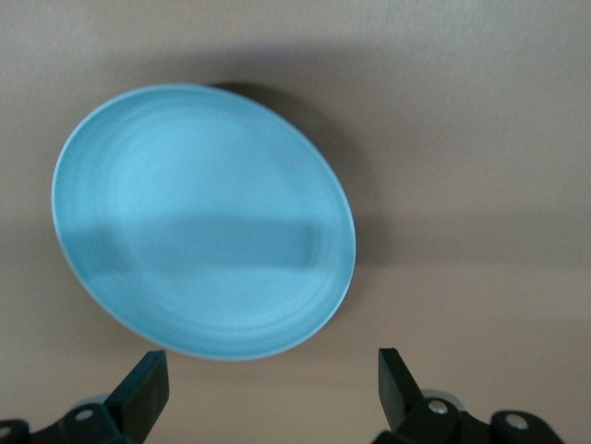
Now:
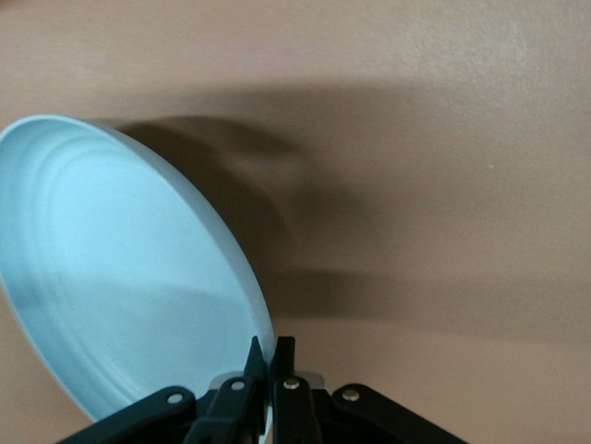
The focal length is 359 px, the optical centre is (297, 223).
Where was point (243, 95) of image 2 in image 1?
[239, 53]
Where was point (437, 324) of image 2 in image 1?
[411, 238]
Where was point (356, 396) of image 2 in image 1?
on the gripper
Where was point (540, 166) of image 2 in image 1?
[487, 99]
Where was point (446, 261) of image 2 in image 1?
[416, 184]
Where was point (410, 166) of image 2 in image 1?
[383, 106]
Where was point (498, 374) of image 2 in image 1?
[461, 275]
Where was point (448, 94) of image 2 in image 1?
[411, 42]
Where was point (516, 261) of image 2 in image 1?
[471, 180]
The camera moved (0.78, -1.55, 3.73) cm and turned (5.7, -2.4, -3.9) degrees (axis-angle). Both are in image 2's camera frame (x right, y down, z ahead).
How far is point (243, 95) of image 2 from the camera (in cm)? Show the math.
Same point in image 1: (239, 53)
Lens distortion: small
With the camera's turn undone = (239, 53) rotated by (-5.7, 2.4, 3.9) degrees = (266, 93)
Disparity in x = 266 − 243 = 23 px
Pixels from centre = 266 − 297 = -31 px
Depth = (focal length × move right − pixels from centre × move ahead) / disparity = (359 × 0.78 − (-31) × 3.73) / 23 = (280.02 − (-115.63)) / 23 = 395.65 / 23 = 17.2 cm
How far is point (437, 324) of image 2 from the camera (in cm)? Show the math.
Same point in image 1: (411, 238)
Lens distortion: small
With the camera's turn undone = (411, 238) rotated by (-5.7, 2.4, 3.9) degrees = (427, 283)
Disparity in y = 283 − 324 = -41 px
Pixels from centre = 283 − 223 = 60 px
Depth = (focal length × move down − pixels from centre × move ahead) / disparity = (359 × (-1.55) − 60 × 3.73) / (-41) = (-556.45 − 223.8) / (-41) = -780.25 / (-41) = 19.0 cm
